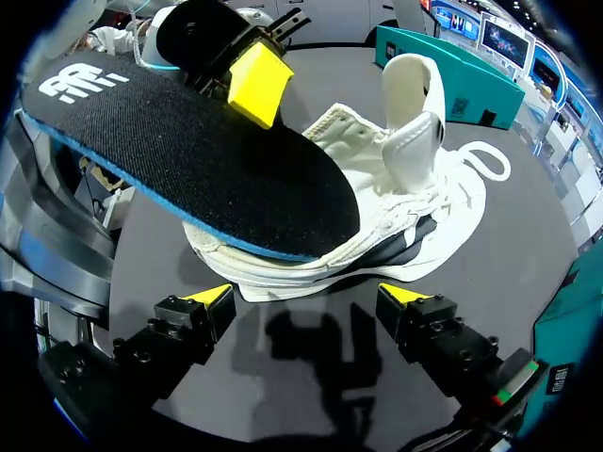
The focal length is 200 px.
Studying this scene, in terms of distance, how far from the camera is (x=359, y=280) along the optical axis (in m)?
0.177

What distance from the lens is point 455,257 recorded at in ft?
0.565

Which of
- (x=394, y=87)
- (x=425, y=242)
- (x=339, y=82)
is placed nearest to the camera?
(x=394, y=87)

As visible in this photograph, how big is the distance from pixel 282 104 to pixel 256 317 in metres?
0.369

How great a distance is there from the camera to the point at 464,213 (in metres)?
0.140

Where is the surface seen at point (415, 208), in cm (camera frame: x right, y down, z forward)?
(6.0, -0.4, 9.7)

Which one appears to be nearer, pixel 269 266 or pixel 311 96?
pixel 269 266

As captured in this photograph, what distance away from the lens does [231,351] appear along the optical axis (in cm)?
15.0

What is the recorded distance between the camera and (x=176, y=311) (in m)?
0.062

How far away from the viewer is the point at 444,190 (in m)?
0.108

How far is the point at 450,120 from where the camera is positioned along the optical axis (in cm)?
28.8

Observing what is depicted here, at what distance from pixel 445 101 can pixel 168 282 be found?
1.737ft

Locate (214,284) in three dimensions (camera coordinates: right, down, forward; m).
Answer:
(-0.096, 0.072, 0.187)

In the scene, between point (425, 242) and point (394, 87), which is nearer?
point (394, 87)

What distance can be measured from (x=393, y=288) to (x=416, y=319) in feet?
0.124

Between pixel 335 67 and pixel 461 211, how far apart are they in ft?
1.753

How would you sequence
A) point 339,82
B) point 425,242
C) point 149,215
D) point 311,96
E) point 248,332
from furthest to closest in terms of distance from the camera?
point 339,82 > point 311,96 > point 149,215 > point 248,332 > point 425,242

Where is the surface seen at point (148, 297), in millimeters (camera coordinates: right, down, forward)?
(-201, 102, 180)

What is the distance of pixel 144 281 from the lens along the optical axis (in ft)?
0.627

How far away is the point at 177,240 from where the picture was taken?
0.714 ft

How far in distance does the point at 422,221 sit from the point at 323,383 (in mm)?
160

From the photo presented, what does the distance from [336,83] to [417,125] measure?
16.96 inches

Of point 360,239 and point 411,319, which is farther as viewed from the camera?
point 360,239
